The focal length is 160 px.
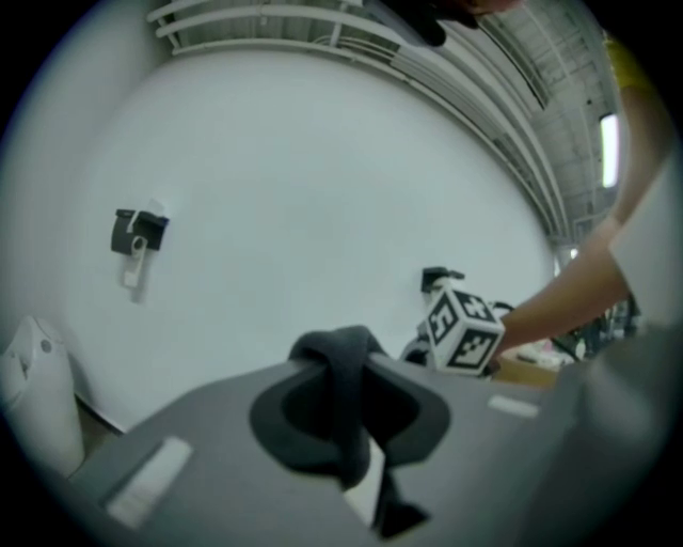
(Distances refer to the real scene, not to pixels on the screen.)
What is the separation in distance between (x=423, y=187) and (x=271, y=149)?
65.1 centimetres

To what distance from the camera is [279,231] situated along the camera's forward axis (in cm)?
45.6

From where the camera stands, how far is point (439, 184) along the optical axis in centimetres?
68.3

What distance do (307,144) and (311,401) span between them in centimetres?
70.3

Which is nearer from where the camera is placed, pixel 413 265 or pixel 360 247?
pixel 360 247

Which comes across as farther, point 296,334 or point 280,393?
point 296,334

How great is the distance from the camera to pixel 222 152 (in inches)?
15.89

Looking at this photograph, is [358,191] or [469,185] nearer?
[358,191]

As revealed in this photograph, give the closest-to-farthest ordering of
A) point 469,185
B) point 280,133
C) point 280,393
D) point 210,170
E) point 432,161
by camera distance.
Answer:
point 280,393 < point 210,170 < point 280,133 < point 432,161 < point 469,185

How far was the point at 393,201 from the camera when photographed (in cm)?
58.4

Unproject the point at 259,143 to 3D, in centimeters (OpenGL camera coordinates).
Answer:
(-29.7, 46.8, -44.4)

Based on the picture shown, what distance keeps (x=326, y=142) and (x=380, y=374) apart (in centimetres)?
71.9

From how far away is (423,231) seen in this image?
62.0cm

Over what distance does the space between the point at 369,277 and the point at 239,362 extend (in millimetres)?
494

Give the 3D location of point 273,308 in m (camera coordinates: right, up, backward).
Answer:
(-0.201, -0.099, -0.441)

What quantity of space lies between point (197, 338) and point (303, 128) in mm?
823

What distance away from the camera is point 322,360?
3.50 inches

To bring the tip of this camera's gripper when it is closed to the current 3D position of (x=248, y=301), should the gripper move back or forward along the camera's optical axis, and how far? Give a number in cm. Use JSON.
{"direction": "forward", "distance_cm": 31.0}

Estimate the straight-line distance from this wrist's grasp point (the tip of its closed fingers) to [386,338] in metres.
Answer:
0.489

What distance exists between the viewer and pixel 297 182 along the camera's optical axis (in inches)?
18.87

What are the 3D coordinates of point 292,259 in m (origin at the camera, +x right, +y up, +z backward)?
(-0.148, 0.045, -0.465)

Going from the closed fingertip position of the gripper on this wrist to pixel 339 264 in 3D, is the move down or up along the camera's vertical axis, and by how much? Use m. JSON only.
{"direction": "up", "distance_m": 0.084}

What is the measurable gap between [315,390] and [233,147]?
719mm

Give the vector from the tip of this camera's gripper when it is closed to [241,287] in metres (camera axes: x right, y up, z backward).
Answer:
(-0.298, 0.014, -0.307)

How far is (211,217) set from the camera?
39.6 cm

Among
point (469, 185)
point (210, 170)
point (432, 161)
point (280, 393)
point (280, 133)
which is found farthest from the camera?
point (469, 185)

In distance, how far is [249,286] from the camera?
423 millimetres
